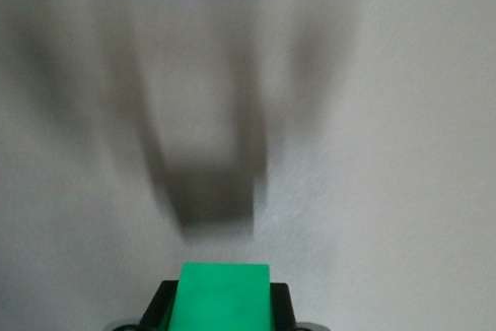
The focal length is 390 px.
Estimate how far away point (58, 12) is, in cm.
14.3
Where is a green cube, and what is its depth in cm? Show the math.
Position in the image: (221, 329)
Opposite edges: (167, 330), (272, 330)
Size in pixels = 272 - 167 = 105 px
Actual size ≈ 3.4 cm
Distance = focal length · actual size / size in pixels = 390 · 3.4 / 105 = 12.6 cm
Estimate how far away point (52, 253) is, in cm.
20.5
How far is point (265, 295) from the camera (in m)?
0.142
